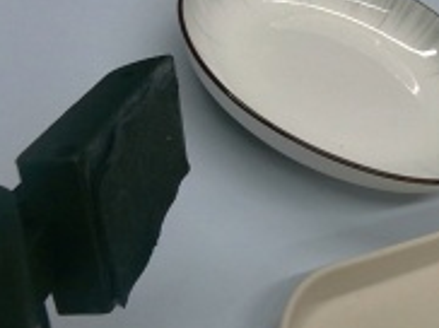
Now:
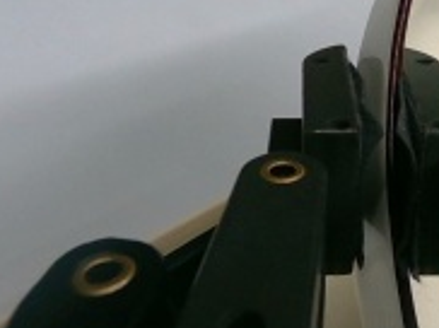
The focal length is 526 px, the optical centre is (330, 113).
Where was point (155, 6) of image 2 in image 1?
[415, 81]
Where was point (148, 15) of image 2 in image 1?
[411, 86]
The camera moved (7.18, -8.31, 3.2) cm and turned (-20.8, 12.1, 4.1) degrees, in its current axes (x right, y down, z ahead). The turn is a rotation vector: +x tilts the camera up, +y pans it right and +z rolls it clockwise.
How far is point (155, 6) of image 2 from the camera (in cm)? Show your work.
Same point in image 1: (415, 81)
Lens distortion: small
With the camera's turn undone = (415, 81) rotated by (20.8, -12.1, -4.1) degrees = (295, -126)
Shift in x = 295 − 155 = 140 px
Pixels from centre = 295 − 330 = -35 px
Depth = (focal length × move right − pixels from centre × move ahead) / shift = (526 × 7.18 − (-35) × 3.2) / 140 = (3776.68 − (-112)) / 140 = 3888.68 / 140 = 27.8 cm
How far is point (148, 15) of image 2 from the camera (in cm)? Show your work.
Same point in image 1: (411, 86)
Lens distortion: small
With the camera's turn undone = (411, 86) rotated by (20.8, -12.1, -4.1) degrees = (291, -120)
Shift in x = 291 − 148 = 143 px
Pixels from centre = 291 − 330 = -39 px
Depth = (focal length × move right − pixels from centre × move ahead) / shift = (526 × 7.18 − (-39) × 3.2) / 143 = (3776.68 − (-124.8)) / 143 = 3901.48 / 143 = 27.3 cm
